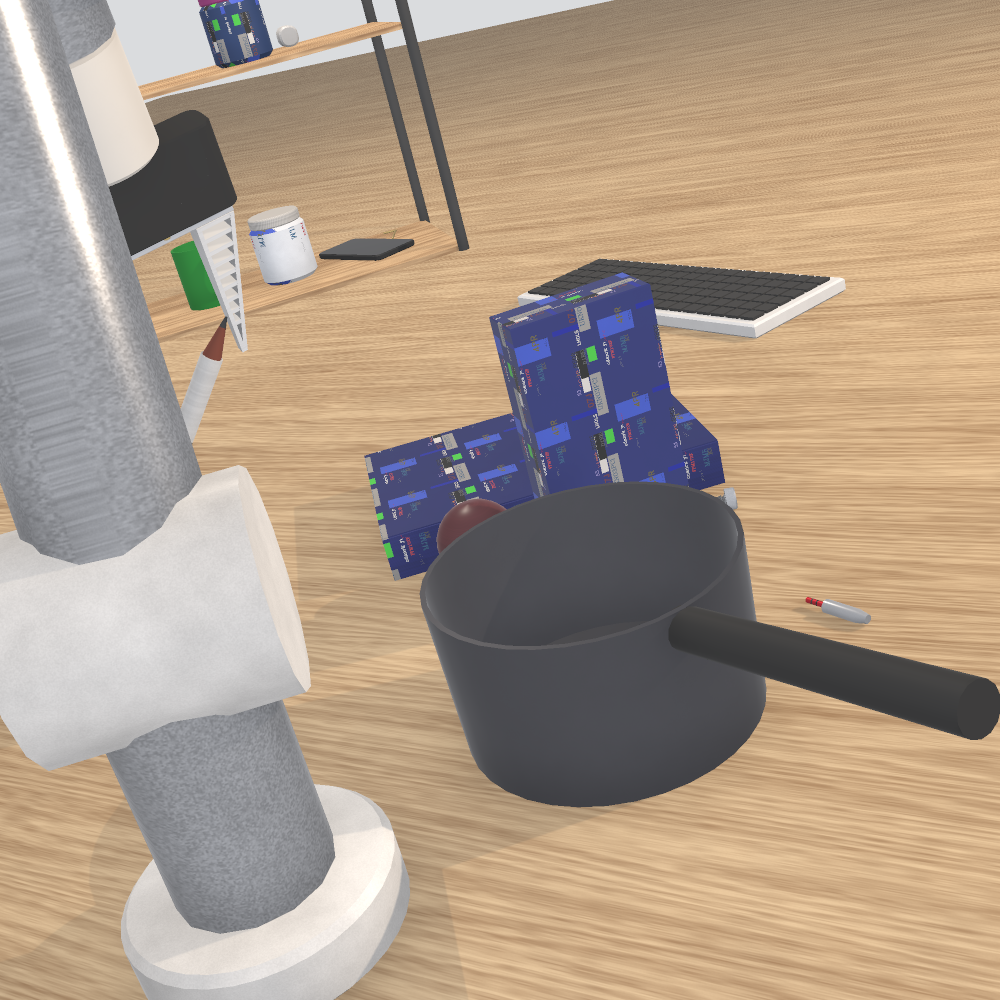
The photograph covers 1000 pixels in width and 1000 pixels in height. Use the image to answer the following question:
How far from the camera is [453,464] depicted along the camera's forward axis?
0.959 meters

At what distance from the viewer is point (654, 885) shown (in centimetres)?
55.4

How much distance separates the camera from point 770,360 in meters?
1.091

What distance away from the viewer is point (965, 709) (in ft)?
1.404

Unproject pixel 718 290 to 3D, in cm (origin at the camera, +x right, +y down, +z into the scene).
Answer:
(22.0, -21.1, 125.4)

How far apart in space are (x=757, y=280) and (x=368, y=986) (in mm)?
887

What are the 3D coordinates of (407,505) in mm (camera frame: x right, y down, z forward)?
(-68, 4, 910)

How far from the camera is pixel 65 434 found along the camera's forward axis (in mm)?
467

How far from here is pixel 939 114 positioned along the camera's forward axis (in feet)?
5.915

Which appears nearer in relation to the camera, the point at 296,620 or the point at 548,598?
the point at 296,620

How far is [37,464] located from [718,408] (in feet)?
2.163

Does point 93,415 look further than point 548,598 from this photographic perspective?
No

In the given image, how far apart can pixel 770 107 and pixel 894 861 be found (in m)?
1.859

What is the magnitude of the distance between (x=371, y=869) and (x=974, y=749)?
28.5 cm

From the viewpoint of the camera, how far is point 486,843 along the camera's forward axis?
606mm

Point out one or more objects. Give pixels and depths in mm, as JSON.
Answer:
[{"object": "plug", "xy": [841, 610], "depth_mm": 702}, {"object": "keyboard", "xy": [708, 294], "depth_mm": 1245}]

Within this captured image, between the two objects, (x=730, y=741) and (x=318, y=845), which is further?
(x=730, y=741)

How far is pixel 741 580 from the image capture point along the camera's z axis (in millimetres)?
610
